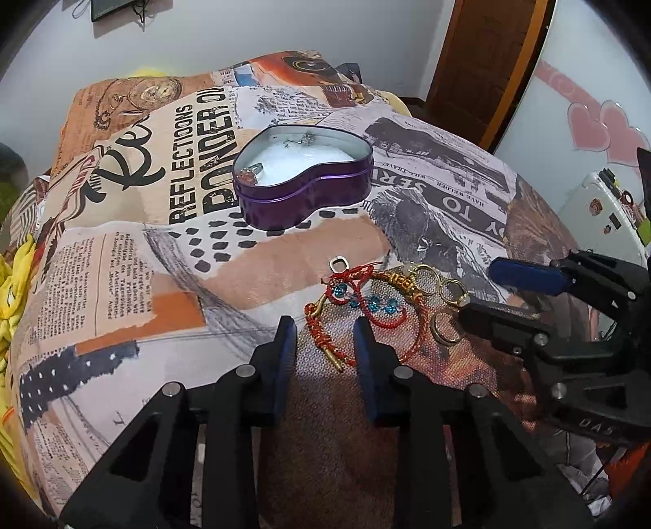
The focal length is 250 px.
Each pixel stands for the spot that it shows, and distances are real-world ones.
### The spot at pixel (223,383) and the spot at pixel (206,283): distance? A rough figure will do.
0.07 m.

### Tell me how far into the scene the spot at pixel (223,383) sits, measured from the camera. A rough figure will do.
0.07 m.

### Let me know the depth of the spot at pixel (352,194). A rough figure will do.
0.17 m.

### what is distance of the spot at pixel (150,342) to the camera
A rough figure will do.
0.09 m.

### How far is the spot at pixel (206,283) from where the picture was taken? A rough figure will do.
0.13 m.

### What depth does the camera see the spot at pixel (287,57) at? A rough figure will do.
0.55 m.

